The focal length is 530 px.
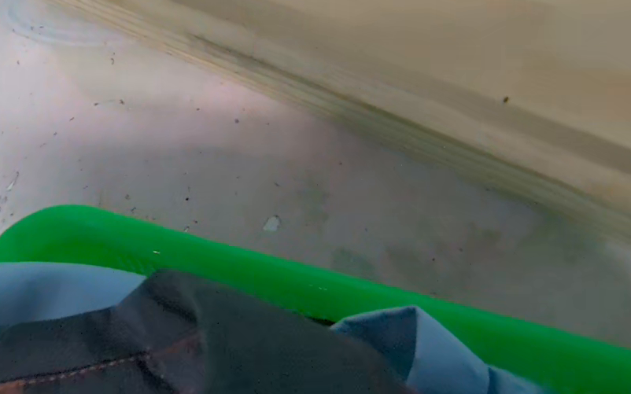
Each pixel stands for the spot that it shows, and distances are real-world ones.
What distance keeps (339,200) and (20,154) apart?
0.25 metres

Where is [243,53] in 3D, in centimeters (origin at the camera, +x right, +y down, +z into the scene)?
(-4.6, -8.0, 32.4)

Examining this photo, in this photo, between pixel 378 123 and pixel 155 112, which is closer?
pixel 378 123

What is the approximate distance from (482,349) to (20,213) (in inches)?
12.85

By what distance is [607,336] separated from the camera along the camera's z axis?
315 millimetres

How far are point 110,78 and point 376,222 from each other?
0.720 ft

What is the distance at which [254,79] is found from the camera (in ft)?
1.15

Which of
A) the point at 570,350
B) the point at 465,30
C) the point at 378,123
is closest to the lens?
the point at 570,350

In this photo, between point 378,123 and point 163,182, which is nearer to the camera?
point 378,123

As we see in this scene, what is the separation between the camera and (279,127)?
1.187 ft

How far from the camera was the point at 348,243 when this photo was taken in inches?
13.37

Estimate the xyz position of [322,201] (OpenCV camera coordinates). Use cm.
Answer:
(0.1, 0.4, 34.7)

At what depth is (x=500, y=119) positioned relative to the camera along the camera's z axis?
13.51 inches

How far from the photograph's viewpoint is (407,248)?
0.34 m

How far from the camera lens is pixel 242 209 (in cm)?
35.1

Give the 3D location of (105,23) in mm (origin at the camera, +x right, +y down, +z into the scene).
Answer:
(-159, -121, 383)

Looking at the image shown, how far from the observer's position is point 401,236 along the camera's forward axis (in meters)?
0.34

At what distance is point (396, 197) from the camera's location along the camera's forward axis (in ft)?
1.13

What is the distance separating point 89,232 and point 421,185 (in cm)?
19.9

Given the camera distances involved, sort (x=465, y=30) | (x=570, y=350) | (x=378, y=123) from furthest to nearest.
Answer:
1. (x=465, y=30)
2. (x=378, y=123)
3. (x=570, y=350)

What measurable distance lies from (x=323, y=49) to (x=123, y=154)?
0.511ft

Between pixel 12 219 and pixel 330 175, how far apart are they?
0.24 m

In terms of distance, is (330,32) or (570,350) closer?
(570,350)
